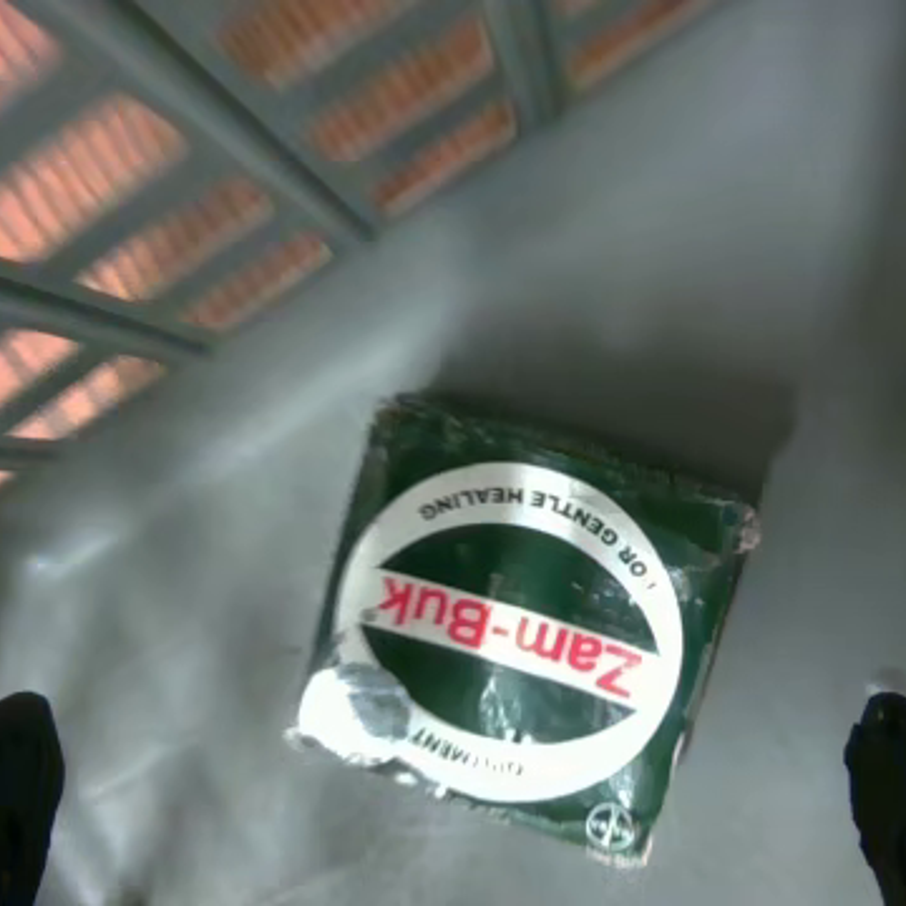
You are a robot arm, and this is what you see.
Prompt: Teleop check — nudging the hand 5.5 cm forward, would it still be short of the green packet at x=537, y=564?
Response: no

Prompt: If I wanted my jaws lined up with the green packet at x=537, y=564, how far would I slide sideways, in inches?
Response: right by 0.6 in

